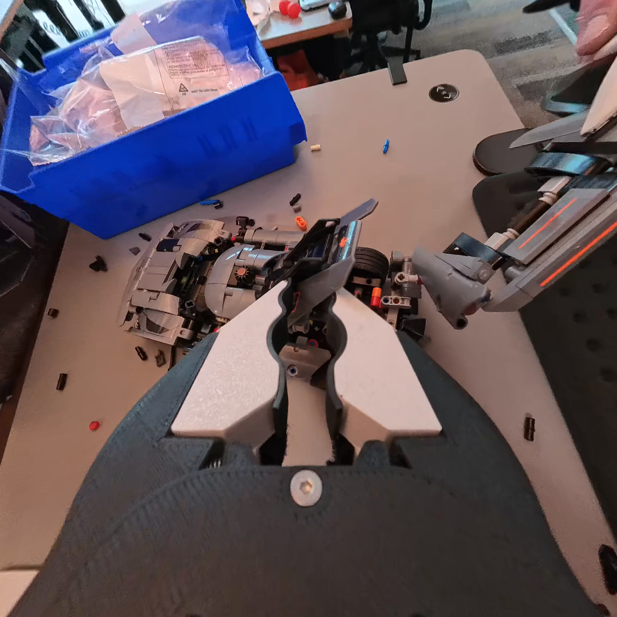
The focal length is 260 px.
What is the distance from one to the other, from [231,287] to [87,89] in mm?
228

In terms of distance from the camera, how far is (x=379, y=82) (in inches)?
13.95

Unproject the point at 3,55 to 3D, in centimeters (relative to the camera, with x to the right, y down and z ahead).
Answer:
(-35.7, -29.6, 30.3)

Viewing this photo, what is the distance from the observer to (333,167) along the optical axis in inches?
12.41

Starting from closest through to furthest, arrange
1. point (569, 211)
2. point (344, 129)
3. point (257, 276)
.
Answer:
point (569, 211) → point (257, 276) → point (344, 129)

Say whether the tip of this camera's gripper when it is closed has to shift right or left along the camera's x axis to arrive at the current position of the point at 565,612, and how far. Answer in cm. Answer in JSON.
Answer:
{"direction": "right", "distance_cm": 3.8}

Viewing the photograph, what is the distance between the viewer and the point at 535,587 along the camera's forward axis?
3.8 cm

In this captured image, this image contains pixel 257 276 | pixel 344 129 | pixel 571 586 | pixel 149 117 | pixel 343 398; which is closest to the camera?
pixel 571 586

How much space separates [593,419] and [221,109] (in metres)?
0.384

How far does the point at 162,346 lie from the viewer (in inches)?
10.57

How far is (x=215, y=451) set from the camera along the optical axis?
2.37 inches

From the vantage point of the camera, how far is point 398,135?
0.317 metres

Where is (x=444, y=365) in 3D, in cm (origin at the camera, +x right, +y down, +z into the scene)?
(11.5, 4.8, 22.0)

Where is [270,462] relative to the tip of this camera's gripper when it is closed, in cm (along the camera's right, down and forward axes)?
(-3.2, 14.3, 6.2)

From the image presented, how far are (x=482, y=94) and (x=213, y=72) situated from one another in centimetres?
31.4

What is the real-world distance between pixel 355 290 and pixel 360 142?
0.216m

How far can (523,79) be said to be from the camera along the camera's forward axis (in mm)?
1597

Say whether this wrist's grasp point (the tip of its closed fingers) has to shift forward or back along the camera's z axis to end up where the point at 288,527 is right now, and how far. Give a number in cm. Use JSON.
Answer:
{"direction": "back", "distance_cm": 10.8}

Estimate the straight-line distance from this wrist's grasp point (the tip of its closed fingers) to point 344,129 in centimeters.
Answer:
28.6

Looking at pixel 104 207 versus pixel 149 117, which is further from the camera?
pixel 104 207

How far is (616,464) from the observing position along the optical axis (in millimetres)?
167

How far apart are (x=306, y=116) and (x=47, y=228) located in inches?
14.46

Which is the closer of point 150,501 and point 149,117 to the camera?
point 150,501

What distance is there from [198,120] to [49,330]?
0.940 ft

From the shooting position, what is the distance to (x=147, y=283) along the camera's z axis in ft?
0.774

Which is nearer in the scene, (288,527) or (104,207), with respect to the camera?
(288,527)

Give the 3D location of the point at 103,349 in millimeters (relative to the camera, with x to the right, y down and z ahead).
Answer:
(-220, 44, 278)
